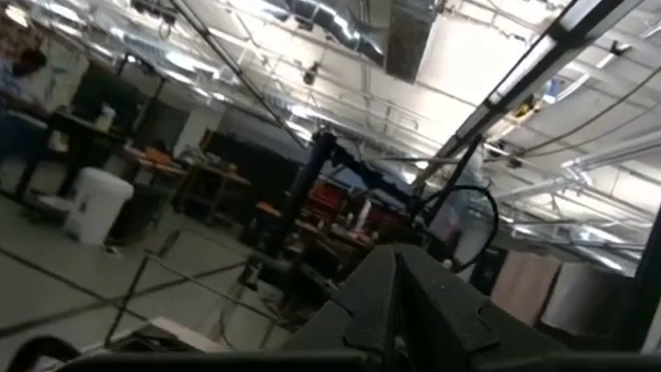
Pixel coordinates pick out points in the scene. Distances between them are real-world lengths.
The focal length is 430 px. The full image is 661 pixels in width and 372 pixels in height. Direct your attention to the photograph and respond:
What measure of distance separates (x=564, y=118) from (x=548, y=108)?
0.192 metres

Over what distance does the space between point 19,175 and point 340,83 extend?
134.70 inches

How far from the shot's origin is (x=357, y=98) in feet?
17.318

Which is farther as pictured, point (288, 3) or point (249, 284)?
point (288, 3)

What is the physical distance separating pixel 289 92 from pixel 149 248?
2.399 metres

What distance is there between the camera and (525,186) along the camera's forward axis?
5035 millimetres

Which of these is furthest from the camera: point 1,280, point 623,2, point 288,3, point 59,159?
point 59,159

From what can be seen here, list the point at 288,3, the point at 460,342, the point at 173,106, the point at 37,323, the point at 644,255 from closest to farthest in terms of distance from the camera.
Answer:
the point at 460,342
the point at 644,255
the point at 37,323
the point at 288,3
the point at 173,106

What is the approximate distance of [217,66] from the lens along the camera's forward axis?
17.440 ft

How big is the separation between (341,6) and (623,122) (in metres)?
2.645

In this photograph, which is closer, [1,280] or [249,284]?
[249,284]

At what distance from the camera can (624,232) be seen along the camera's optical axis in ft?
15.015

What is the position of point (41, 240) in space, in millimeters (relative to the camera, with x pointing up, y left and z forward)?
(-424, 2227, 3464)

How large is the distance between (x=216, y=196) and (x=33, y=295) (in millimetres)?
2706

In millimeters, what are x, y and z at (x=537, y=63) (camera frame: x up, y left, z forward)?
(684, -1157, 2329)

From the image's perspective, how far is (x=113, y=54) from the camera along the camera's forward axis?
513.1 centimetres

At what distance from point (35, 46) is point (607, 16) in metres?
5.388

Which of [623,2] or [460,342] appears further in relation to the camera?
[623,2]

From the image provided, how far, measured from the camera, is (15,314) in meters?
2.355

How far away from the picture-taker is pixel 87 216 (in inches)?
147.72

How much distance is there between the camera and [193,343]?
79.6 centimetres

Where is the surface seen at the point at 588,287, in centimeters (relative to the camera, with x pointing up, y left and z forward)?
(-109.5, -278.8, 445.9)

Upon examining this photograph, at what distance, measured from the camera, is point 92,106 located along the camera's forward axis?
438.6 cm
